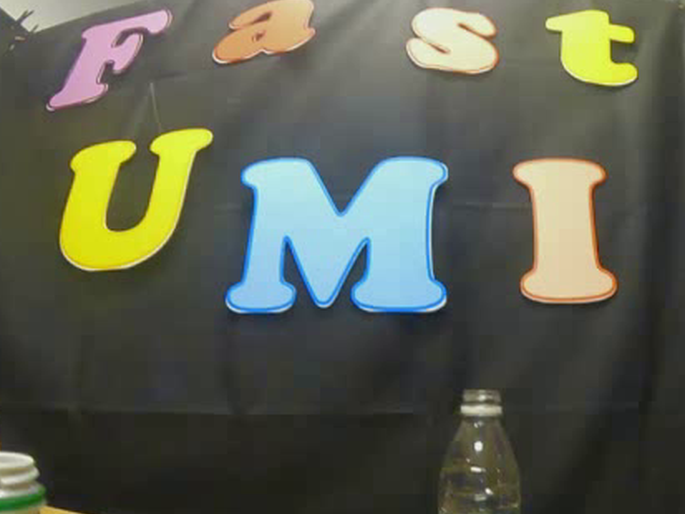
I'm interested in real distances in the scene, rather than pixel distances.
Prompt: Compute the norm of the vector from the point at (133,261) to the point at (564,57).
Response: 0.912 meters

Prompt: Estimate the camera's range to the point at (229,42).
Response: 1.145 meters

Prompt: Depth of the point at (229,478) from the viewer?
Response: 0.813 meters

